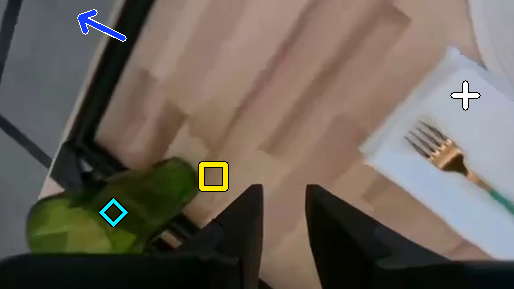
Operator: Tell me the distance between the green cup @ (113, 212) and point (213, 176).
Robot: Approx. 13.5 centimeters
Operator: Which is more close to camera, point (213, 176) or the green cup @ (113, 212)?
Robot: The green cup @ (113, 212)
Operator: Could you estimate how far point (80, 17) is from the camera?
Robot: Approx. 127.5 centimeters
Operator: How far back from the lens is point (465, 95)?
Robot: Approx. 26.0 centimeters
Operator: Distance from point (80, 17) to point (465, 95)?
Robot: Approx. 146.7 centimeters
